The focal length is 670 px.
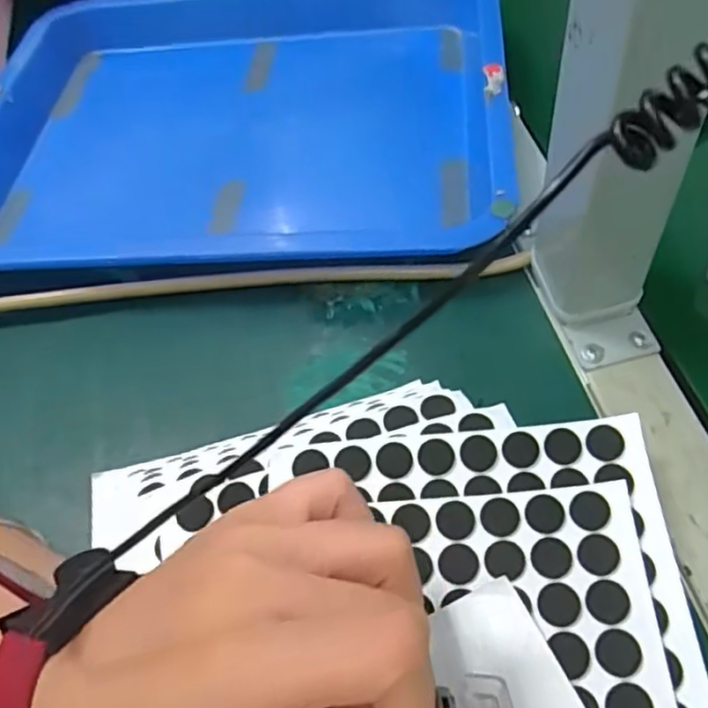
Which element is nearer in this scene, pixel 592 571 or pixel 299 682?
pixel 299 682

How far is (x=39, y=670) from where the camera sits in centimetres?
18.2

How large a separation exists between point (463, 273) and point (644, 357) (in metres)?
0.10

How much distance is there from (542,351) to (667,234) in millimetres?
570

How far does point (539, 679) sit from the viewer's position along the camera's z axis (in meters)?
0.21

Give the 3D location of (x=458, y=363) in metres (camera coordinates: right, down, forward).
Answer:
(0.051, 0.005, 0.321)

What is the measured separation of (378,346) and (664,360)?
0.14 meters

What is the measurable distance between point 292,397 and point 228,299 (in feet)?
0.24

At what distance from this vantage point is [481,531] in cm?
24.9

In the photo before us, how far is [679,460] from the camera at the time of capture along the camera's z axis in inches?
10.80

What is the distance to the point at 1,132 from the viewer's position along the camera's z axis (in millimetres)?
462

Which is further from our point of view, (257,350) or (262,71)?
(262,71)

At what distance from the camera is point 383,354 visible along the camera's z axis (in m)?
0.33

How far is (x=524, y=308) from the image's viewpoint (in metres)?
0.33

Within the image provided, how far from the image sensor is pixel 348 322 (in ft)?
1.12

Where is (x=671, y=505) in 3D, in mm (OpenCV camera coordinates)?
(131, 62, 264)

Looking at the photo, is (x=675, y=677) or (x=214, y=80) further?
(x=214, y=80)

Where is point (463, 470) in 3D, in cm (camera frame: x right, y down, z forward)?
(4.4, 4.6, 26.2)

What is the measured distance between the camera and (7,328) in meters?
0.38

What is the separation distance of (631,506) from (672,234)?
0.64 m

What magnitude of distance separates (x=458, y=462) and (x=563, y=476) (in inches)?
1.63

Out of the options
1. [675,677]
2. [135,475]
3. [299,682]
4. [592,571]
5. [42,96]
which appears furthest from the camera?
[42,96]

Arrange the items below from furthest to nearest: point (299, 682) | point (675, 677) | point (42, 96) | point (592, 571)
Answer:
point (42, 96) → point (592, 571) → point (675, 677) → point (299, 682)
